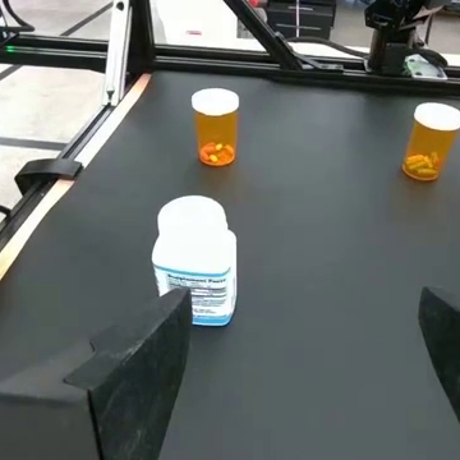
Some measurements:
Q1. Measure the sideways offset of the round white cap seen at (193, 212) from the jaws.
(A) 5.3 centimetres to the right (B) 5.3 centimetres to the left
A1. B

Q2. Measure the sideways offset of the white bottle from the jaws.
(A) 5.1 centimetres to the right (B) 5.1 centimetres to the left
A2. B

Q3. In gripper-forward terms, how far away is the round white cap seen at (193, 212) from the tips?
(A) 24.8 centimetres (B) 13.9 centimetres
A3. B

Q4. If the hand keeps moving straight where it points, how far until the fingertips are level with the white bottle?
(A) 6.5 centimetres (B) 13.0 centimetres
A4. B

